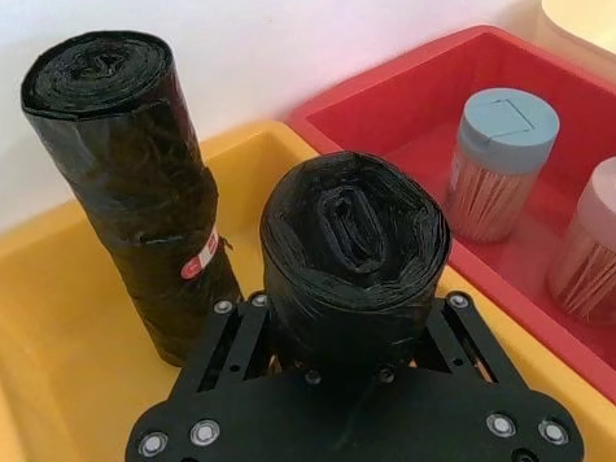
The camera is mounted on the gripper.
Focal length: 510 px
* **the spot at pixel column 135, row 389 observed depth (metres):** 0.264
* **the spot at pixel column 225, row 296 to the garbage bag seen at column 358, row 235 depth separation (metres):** 0.128
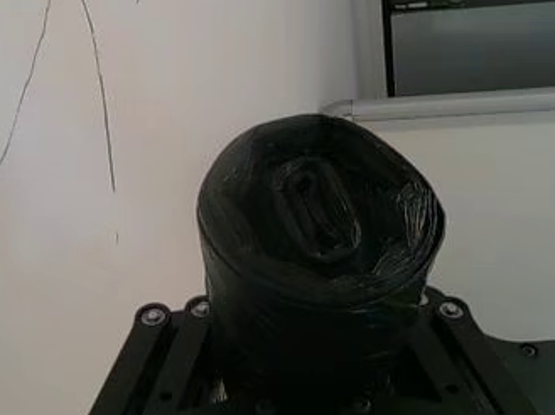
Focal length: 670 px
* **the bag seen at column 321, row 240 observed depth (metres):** 0.114
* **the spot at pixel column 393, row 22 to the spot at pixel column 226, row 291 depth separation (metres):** 0.910
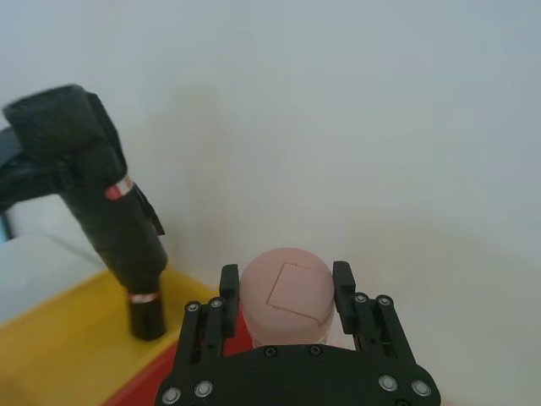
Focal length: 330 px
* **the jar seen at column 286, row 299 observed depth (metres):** 0.162
